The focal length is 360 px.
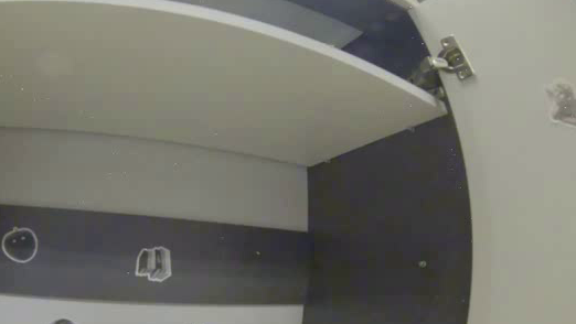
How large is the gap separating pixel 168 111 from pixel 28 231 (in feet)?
0.764

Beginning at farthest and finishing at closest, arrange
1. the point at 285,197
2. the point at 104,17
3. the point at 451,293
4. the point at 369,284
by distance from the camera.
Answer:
the point at 285,197
the point at 369,284
the point at 451,293
the point at 104,17

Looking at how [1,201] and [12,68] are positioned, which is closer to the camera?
[12,68]

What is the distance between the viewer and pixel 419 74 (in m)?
0.374

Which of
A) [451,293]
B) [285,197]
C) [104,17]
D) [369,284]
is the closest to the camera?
[104,17]

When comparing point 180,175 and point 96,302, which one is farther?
point 180,175

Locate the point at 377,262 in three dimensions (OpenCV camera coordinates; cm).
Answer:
(11.2, 12.4, 39.7)

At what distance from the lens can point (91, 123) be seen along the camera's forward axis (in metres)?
0.377

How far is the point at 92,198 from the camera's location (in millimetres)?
378

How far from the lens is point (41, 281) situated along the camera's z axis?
31.0 cm

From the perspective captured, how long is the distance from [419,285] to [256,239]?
0.234 meters

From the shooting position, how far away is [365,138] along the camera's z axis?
439 millimetres

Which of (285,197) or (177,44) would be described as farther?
(285,197)

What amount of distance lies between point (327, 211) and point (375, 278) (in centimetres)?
14.0

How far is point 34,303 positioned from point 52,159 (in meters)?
0.209

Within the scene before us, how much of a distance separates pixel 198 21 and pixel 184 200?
0.907ft

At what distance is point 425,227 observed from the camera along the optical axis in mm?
350

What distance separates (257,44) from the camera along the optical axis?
0.273 m

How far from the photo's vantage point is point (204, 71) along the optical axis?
0.993 feet

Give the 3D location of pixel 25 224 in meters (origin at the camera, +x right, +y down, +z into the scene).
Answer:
(-0.302, 0.071, 0.323)

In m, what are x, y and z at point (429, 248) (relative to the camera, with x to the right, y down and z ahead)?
(0.152, 0.086, 0.338)

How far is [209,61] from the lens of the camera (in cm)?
29.0

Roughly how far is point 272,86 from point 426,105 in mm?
161
